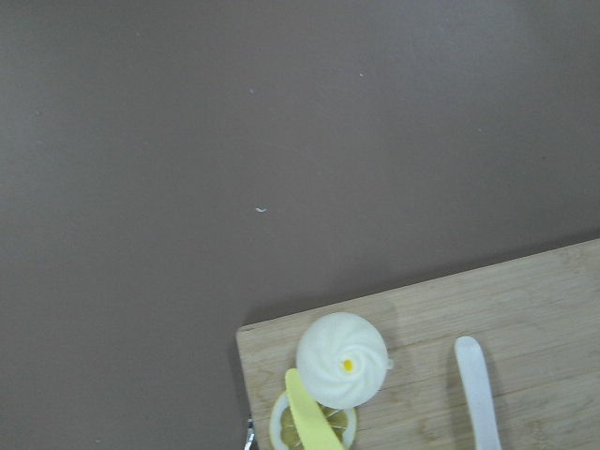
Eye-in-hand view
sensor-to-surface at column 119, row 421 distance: 12.3 inches
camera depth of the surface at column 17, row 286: 12.7 inches
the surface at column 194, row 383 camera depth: 12.4 inches
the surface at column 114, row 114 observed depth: 13.3 inches
